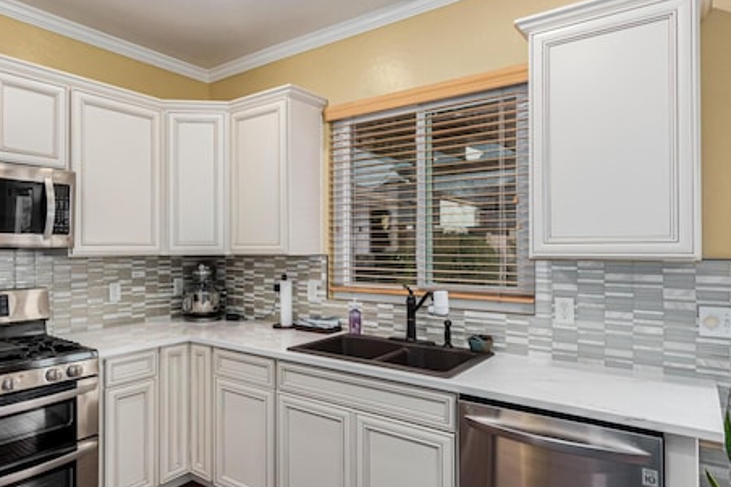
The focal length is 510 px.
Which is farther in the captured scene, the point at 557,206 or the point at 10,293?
the point at 10,293

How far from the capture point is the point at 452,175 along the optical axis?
278 cm

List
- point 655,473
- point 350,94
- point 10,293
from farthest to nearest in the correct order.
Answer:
1. point 350,94
2. point 10,293
3. point 655,473

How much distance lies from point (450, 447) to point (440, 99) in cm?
174

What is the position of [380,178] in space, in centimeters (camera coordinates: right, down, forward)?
(8, -39, 304)

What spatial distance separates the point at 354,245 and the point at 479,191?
845 millimetres

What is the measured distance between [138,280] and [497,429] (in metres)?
2.47

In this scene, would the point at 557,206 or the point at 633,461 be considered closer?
the point at 633,461

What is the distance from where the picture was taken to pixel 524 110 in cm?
255

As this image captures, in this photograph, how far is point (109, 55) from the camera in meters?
3.12

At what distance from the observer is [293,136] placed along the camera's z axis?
9.75 ft

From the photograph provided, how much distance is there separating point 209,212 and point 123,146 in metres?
0.67

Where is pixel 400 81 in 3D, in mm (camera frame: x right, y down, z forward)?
(187, -923, 2905)

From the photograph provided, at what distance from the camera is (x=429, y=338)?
277 centimetres

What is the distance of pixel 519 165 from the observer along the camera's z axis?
255 centimetres

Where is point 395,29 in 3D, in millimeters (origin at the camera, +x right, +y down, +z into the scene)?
(161, -1225, 2914)

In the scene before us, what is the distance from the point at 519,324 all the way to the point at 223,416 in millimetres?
1630

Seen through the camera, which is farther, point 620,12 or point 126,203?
point 126,203

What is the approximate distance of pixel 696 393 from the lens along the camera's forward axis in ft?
6.52

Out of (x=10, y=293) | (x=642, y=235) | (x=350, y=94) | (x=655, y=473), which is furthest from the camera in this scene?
(x=350, y=94)

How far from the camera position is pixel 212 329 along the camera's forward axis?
10.2 ft

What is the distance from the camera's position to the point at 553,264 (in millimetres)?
2429

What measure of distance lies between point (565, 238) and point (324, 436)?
1.36 m
